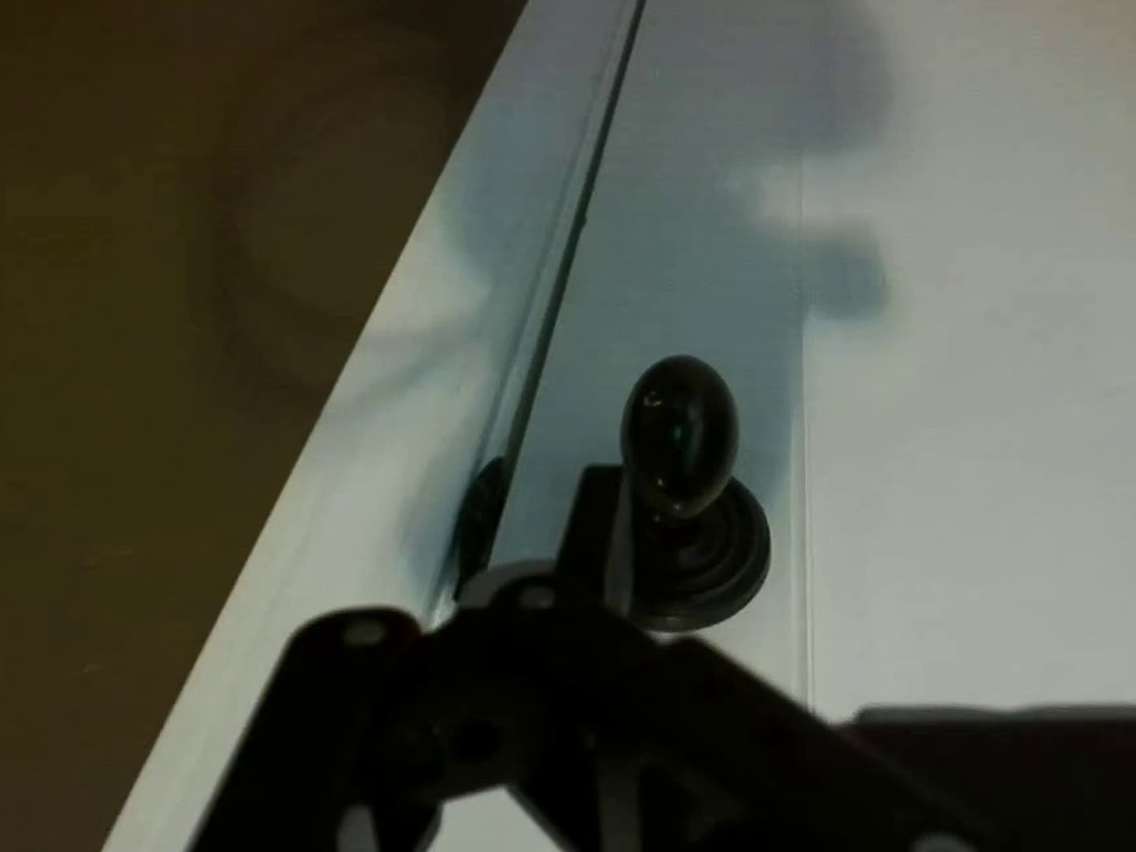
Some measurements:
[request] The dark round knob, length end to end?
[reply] About 4.9 centimetres.
